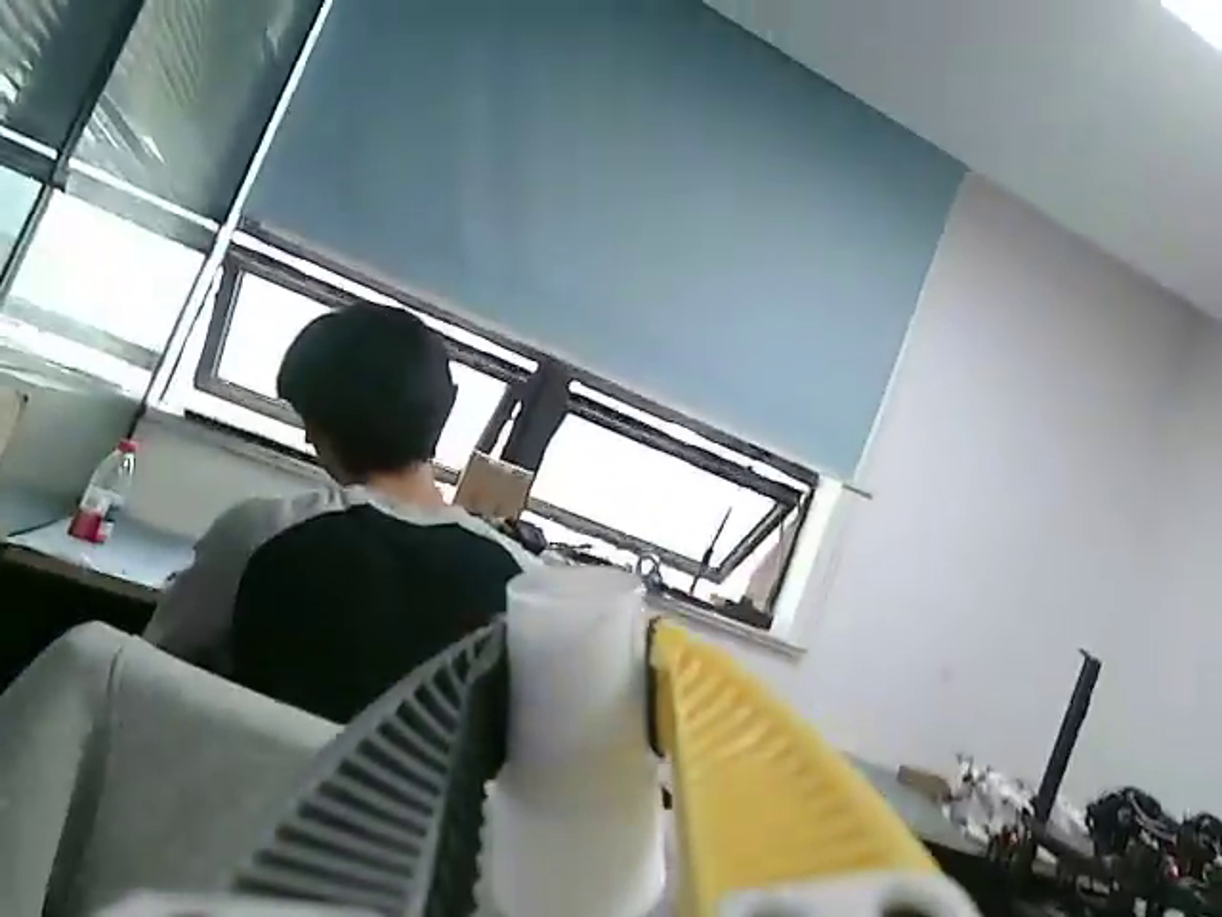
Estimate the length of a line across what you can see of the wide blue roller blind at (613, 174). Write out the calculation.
Real span: about 149.7 cm
Endpoints: (316, 51), (917, 301)
Span in pixels = sqrt((917 - 316)^2 + (301 - 51)^2) = 651 px
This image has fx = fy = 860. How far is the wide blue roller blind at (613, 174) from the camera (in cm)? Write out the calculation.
Distance from the camera = focal length * real span / span in pixels = 860 * 149.7 / 651 = 197.8 cm
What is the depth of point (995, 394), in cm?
229.8
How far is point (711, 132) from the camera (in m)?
2.00
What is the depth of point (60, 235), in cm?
132.0
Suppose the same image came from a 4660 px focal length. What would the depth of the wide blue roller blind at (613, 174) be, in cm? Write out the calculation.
Distance from the camera = focal length * real span / span in pixels = 4660 * 149.7 / 651 = 1071.6 cm
